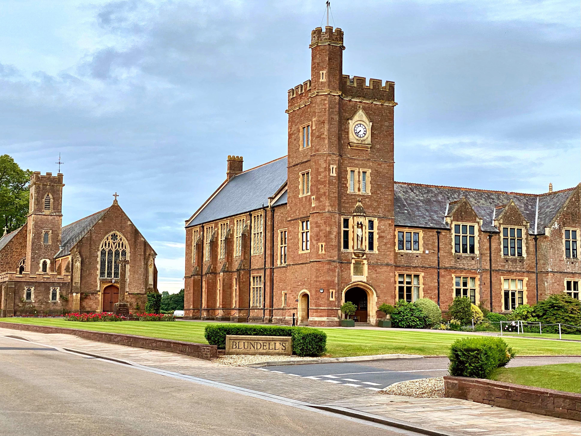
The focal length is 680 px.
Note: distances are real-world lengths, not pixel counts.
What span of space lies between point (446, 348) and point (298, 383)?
11.1m

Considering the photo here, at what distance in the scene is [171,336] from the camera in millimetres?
31469

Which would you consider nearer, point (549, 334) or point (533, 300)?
point (549, 334)

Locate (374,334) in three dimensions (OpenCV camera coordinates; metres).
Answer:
(4.32, 5.97, 35.12)

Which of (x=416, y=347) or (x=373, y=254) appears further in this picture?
(x=373, y=254)

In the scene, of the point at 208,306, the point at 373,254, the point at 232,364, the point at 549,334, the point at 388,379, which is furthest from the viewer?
the point at 208,306

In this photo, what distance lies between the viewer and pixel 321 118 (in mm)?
49031

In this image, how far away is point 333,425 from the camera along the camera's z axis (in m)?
11.8

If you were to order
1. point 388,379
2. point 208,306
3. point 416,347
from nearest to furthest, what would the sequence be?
1. point 388,379
2. point 416,347
3. point 208,306

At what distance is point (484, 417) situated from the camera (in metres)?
12.5

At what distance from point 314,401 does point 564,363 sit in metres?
10.3

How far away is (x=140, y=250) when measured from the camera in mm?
79062

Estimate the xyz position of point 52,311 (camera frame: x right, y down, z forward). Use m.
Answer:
(-25.10, 9.85, 72.12)

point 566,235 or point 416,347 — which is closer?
point 416,347

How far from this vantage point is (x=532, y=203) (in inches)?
2333

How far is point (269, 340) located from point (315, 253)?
2487cm

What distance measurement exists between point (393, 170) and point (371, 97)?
18.6 ft

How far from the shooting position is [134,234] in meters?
79.1

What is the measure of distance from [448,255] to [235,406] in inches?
1648

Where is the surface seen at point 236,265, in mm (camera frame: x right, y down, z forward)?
(-4873, 4349, 62156)

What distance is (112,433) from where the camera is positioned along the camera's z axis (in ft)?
33.7

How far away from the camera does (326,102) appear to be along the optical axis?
4900cm

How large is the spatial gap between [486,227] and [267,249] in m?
17.7
